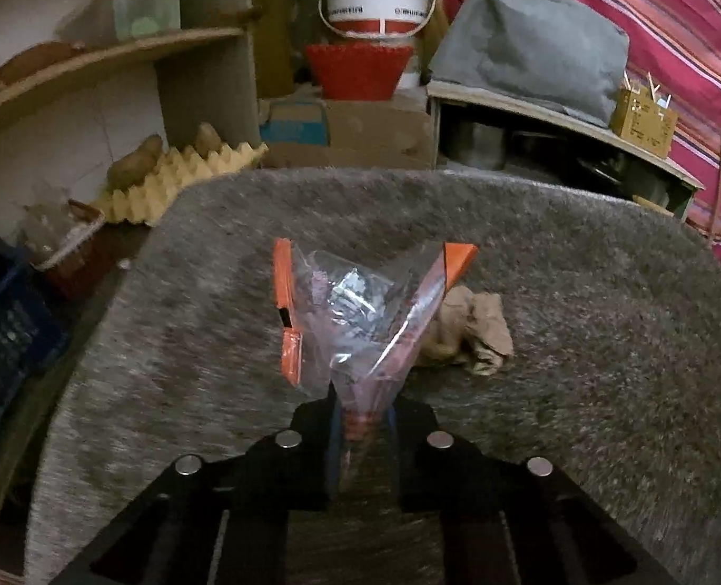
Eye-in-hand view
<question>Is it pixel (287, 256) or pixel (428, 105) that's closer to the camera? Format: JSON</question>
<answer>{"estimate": "pixel (287, 256)"}</answer>
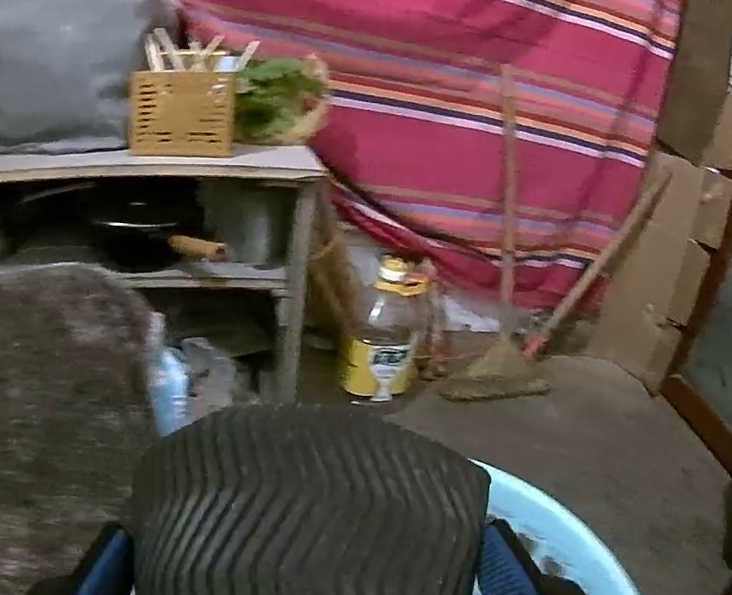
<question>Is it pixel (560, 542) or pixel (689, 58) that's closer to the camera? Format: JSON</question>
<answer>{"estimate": "pixel (560, 542)"}</answer>
